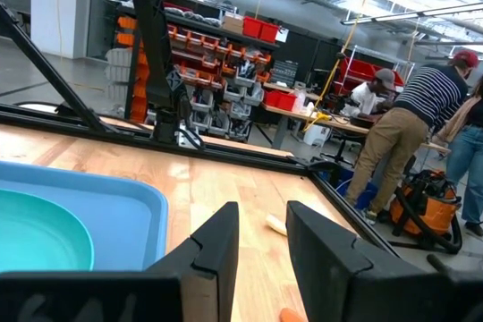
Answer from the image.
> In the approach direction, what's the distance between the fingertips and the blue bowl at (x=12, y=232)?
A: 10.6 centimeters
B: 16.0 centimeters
B
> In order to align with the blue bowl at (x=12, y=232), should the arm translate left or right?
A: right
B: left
B
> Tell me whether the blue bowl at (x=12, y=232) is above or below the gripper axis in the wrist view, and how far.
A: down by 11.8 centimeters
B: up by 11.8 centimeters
A
